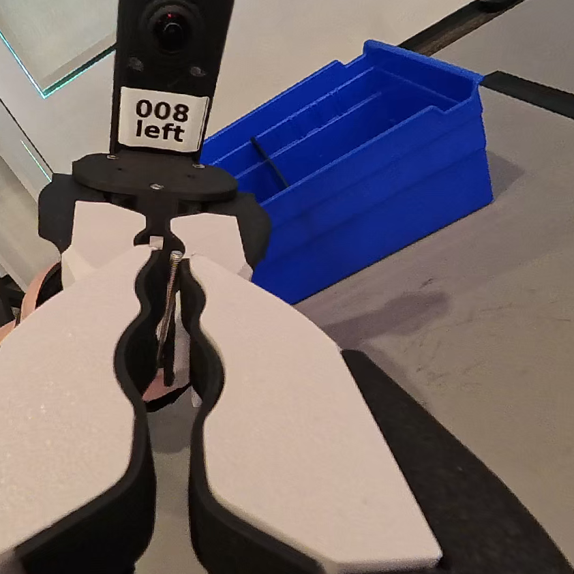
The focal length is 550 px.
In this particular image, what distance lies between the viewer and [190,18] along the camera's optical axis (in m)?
0.213

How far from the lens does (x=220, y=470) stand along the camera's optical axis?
2.83 inches

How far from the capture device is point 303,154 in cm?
60.4

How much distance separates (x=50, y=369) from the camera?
0.268 ft

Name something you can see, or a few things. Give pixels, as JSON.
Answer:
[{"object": "screw", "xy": [170, 314]}]

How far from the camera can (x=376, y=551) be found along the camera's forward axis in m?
0.067

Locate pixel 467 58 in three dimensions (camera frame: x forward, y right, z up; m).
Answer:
(0.689, 0.190, 0.259)

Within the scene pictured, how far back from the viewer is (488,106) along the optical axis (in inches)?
23.06

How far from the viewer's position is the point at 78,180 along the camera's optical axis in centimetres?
21.4

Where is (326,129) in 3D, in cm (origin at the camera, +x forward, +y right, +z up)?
(59.8, 3.1, 16.5)

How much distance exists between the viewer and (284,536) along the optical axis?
0.215 feet
